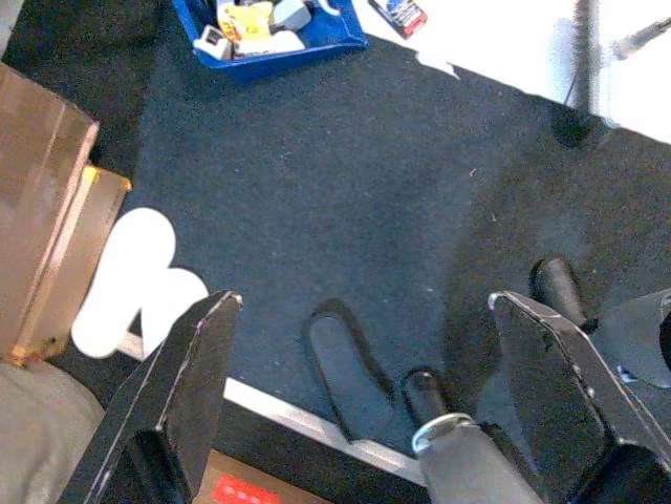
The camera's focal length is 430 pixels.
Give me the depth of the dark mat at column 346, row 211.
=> The camera sees the dark mat at column 346, row 211 at a depth of 69.2 cm.
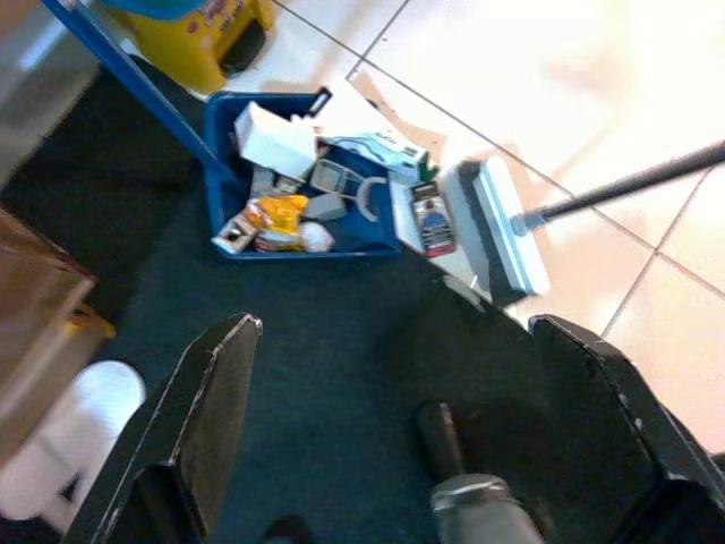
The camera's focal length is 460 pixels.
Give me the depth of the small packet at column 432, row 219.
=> The camera sees the small packet at column 432, row 219 at a depth of 74.3 cm.
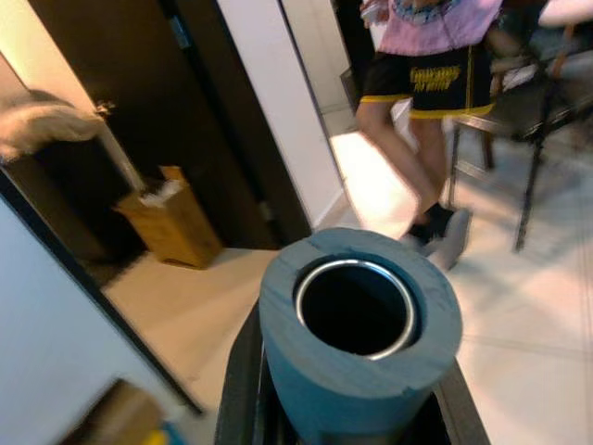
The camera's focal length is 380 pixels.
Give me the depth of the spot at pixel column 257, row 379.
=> The camera sees the spot at pixel column 257, row 379 at a depth of 6.8 cm.
